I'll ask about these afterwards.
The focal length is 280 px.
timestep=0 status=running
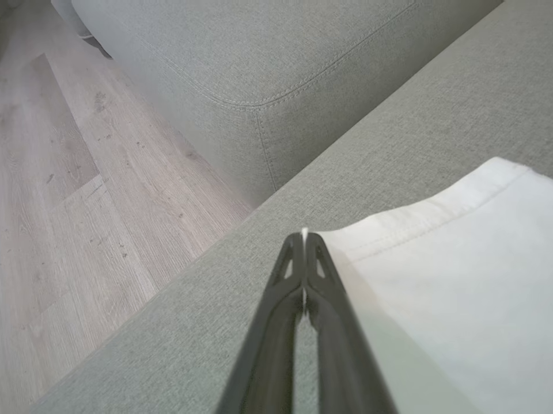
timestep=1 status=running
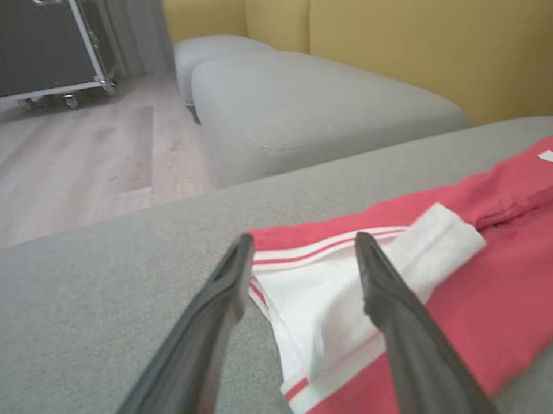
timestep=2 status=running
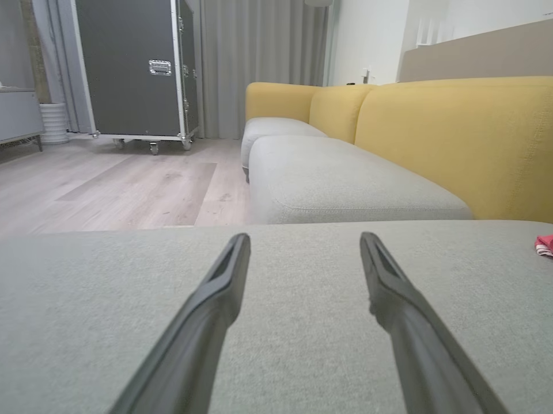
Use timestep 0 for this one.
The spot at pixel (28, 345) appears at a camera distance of 641 millimeters.
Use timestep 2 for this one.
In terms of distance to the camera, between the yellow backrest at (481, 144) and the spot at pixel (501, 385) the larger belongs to the yellow backrest at (481, 144).
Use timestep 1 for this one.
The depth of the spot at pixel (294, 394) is 137 millimeters.
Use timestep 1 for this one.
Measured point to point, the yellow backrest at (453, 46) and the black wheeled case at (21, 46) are 2391 millimeters apart.
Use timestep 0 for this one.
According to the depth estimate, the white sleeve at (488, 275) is 129 millimeters from the camera.
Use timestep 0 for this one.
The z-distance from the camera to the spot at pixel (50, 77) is 1333 millimeters.
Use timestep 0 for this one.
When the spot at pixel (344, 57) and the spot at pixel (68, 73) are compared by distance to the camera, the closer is the spot at pixel (344, 57).
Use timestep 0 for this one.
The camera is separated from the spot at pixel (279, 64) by 324 millimeters.
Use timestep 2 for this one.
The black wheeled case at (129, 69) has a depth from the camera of 2247 millimeters.
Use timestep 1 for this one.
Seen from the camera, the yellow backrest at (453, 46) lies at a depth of 679 millimeters.
